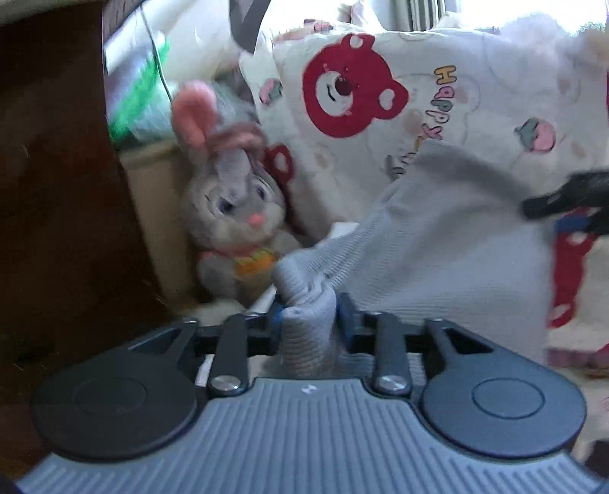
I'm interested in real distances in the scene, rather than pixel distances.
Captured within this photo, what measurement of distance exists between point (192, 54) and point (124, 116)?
1.571 feet

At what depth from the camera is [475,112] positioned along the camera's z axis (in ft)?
1.275

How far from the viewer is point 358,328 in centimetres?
10.3

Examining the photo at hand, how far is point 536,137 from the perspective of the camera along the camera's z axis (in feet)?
1.084

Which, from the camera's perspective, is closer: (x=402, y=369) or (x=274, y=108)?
(x=402, y=369)

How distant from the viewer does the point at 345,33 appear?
0.512 m

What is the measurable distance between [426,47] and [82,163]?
0.558m

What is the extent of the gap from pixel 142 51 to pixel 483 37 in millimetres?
627

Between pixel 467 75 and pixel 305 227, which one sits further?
pixel 305 227

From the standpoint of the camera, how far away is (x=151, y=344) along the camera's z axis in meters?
0.075

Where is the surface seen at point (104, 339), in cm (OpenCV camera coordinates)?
(-23.6, 12.2, 25.2)

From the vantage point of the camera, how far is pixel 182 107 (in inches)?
17.23

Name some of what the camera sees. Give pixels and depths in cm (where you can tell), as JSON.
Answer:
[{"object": "beige box", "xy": [160, 213], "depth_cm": 51.9}, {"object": "grey ribbed knit garment", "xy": [449, 251]}]

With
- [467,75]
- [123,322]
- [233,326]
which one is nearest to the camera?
[233,326]

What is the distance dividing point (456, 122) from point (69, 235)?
1.838 ft

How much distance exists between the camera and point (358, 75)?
1.638ft

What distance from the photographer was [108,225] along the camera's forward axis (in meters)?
0.234

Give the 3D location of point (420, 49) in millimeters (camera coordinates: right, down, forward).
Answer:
(212, -348, 418)
